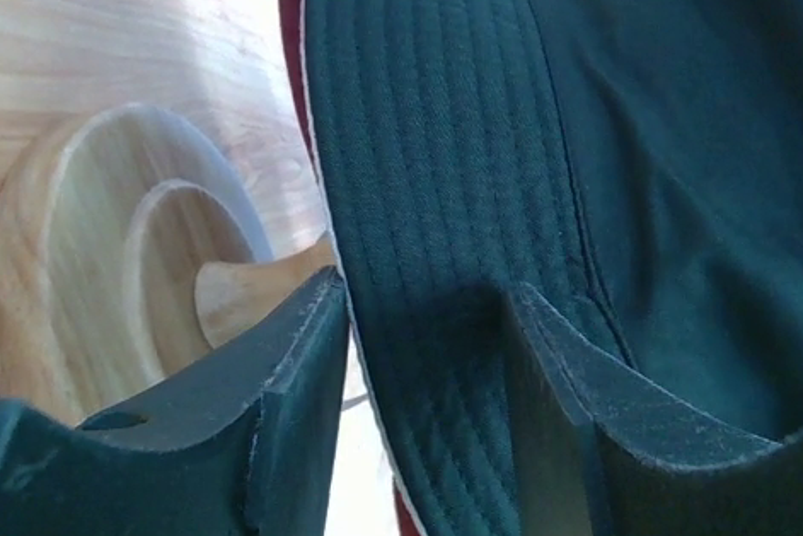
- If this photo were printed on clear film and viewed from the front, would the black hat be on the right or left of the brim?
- right
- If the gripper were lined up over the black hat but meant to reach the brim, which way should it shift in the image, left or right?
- left
